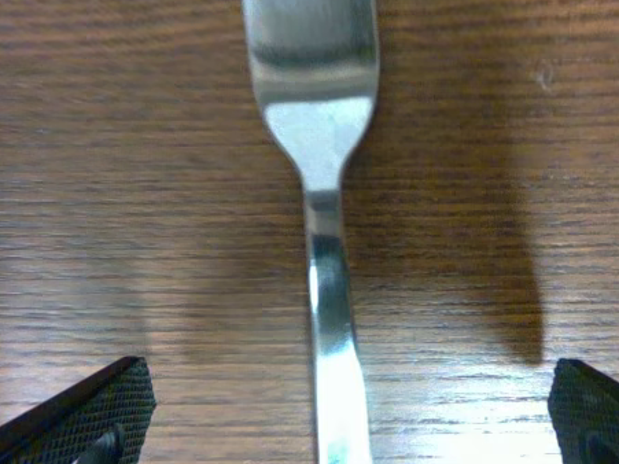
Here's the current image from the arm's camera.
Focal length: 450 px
**How far in the gripper's pointing direction does the silver fork lie beyond the fingertips? Answer in inches.**
0.8

**Work out how far left or right the silver fork is from the claw. Answer in inches.**
0.3 to the left

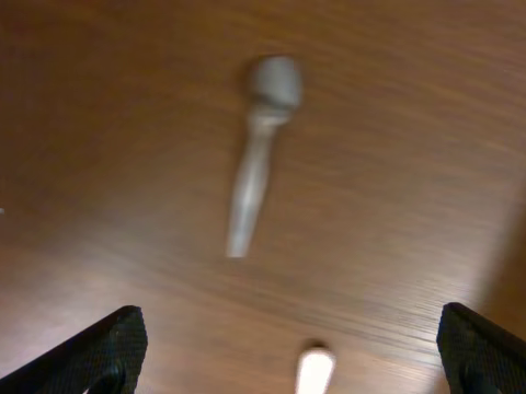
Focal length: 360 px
**How far in the gripper's pointing direction does the metal spoon located at 277,77 lie beyond the fingertips? Answer in inches.**
6.2

**Work out how far left or right the metal spoon located at 277,77 is from the claw. Answer in inches.**
0.4 to the left

